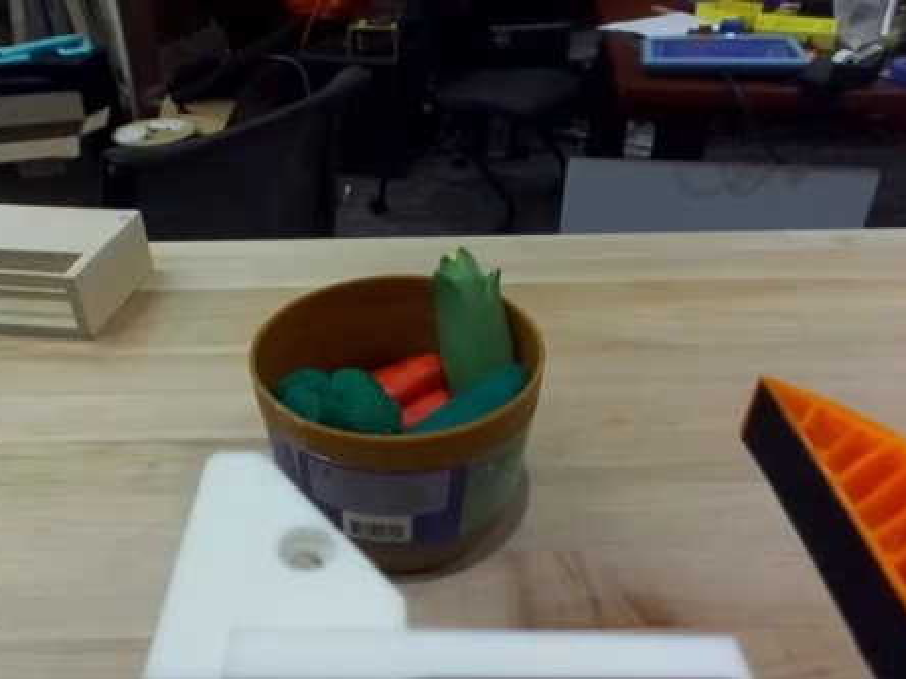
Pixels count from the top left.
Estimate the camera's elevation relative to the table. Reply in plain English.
The camera is at 29.5 cm.
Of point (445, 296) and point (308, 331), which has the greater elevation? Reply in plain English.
It's point (445, 296).
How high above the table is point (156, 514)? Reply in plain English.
Its height is 0.0 cm.
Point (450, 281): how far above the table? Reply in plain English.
Its height is 11.7 cm.
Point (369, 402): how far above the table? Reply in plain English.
Its height is 8.3 cm.
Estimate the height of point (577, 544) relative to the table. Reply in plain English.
Its height is 0.0 cm.
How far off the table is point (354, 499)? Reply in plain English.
It's 6.1 cm up.
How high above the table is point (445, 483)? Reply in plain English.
Its height is 6.9 cm.
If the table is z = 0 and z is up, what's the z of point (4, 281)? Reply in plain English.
Its height is 3.3 cm.
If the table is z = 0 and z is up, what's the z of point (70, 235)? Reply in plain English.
Its height is 4.9 cm.
